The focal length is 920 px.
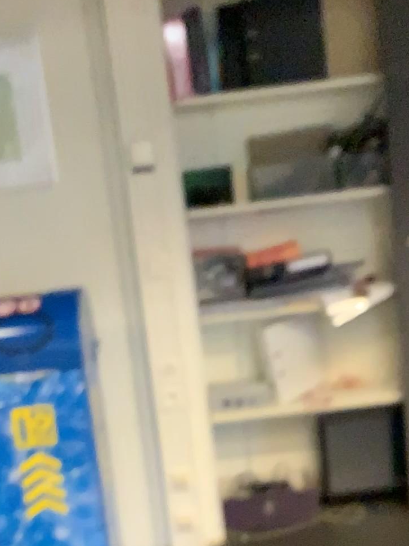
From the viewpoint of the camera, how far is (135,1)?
3182mm

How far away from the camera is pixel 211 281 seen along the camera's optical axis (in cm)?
348

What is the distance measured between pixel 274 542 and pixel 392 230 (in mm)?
1250

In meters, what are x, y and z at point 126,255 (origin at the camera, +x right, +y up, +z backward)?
(-0.27, 0.06, -3.26)

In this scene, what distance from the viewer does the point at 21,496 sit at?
113 inches

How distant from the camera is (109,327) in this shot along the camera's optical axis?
10.9 feet

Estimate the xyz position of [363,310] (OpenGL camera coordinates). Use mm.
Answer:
(624, -147, -3612)

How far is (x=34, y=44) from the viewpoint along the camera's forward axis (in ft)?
10.6

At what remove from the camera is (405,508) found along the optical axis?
3602 mm

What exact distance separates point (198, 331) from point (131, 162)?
0.75 meters

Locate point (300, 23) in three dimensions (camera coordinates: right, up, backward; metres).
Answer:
(0.34, 0.89, -3.40)

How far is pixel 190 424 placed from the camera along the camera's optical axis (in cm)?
334

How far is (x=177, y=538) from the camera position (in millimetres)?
3391

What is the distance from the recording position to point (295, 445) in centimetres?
369
